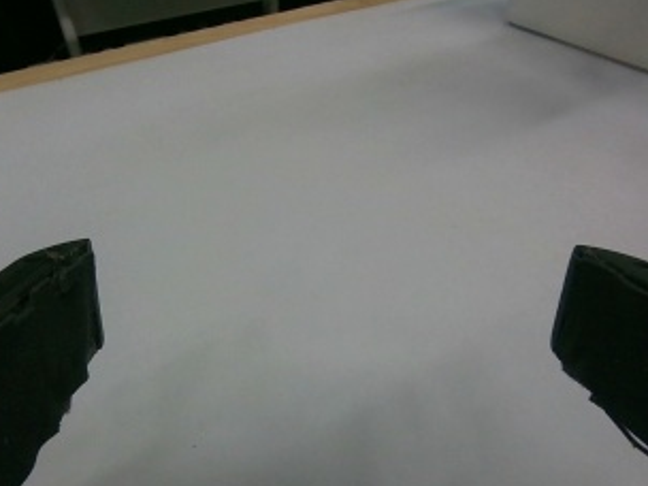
For this image, determine the depth of point x=167, y=284. [m]
=> 0.19 m or so.
Depth of point x=199, y=118 from the viewer? [m]
=> Point x=199, y=118 sits about 0.30 m away.
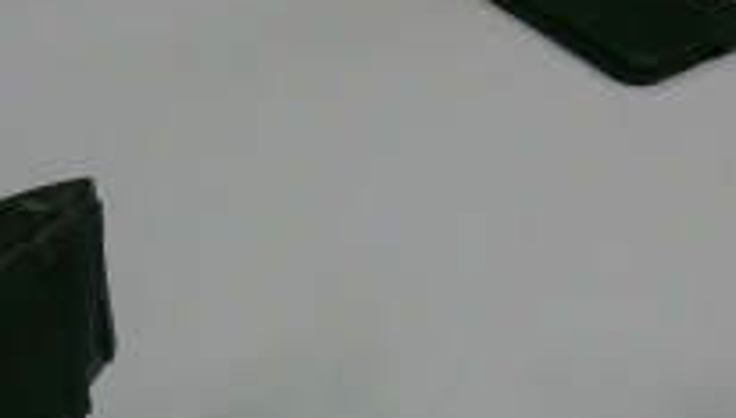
For this image, determine the depth of point x=648, y=294. [m]
=> 0.20 m or so.
Depth of point x=552, y=158 from the viewer? [m]
=> Point x=552, y=158 sits about 0.25 m away.
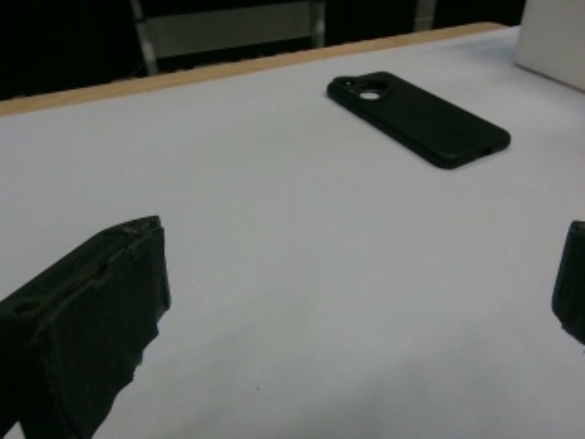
For this image, determine the depth of point x=549, y=145. [m]
=> 0.30 m or so.
Depth of point x=353, y=361 from the viewer? [m]
=> Point x=353, y=361 sits about 0.17 m away.
